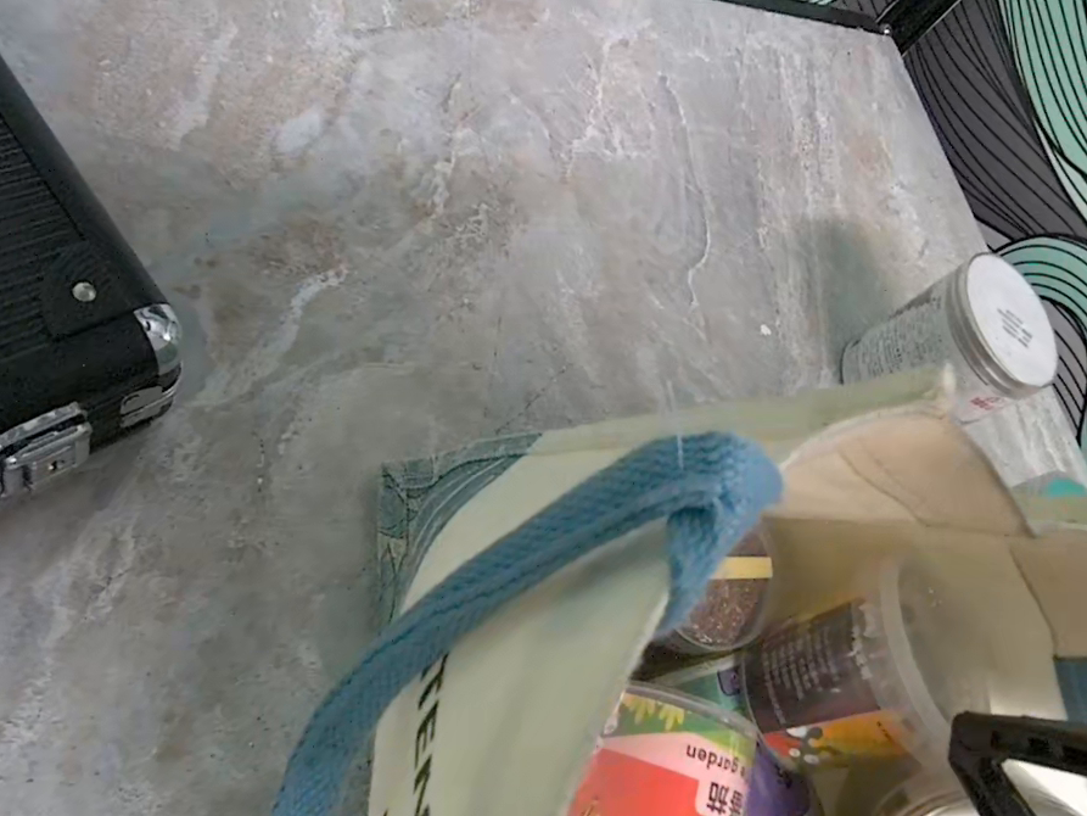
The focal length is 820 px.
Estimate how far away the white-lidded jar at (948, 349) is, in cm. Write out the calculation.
Physical span ≈ 8.2 cm
Endpoints: (913, 299), (992, 413)
Apparent span = √((992 − 913)² + (413 − 299)²) = 139 px
Depth = focal length × physical span ÷ apparent span = 820 × 8.2 ÷ 139 = 48.4 cm
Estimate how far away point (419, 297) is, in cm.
40.0
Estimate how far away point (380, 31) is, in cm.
44.2
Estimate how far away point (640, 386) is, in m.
0.455
